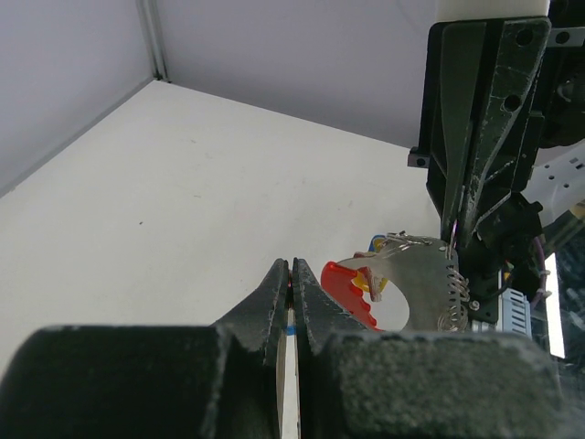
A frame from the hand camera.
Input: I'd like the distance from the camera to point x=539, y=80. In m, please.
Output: 0.208 m
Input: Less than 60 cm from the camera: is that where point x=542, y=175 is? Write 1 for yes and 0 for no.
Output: 1
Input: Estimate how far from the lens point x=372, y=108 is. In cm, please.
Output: 75.8 cm
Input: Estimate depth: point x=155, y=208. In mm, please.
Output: 588 mm
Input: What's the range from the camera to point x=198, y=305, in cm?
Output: 48.2 cm
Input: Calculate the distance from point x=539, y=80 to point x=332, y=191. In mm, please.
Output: 437 mm
